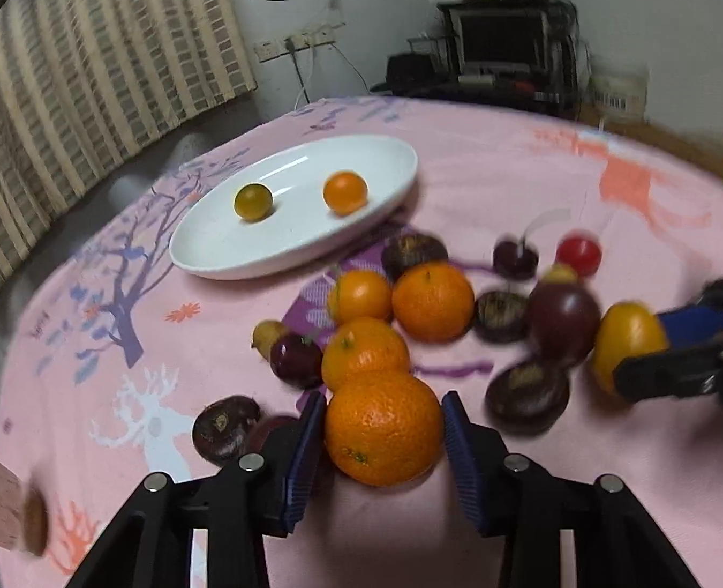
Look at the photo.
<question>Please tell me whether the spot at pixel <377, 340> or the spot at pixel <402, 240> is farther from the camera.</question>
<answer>The spot at pixel <402, 240></answer>
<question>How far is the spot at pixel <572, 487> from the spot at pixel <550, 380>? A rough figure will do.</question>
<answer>0.06 metres</answer>
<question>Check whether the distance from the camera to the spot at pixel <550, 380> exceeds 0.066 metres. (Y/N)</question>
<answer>Y</answer>
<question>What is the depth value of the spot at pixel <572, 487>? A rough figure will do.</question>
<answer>0.06 metres</answer>
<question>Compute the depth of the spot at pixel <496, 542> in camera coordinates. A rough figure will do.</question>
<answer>0.09 metres</answer>
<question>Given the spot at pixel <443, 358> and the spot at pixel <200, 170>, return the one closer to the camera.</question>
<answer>The spot at pixel <443, 358></answer>
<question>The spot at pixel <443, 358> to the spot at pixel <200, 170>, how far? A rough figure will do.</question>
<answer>0.60 metres</answer>
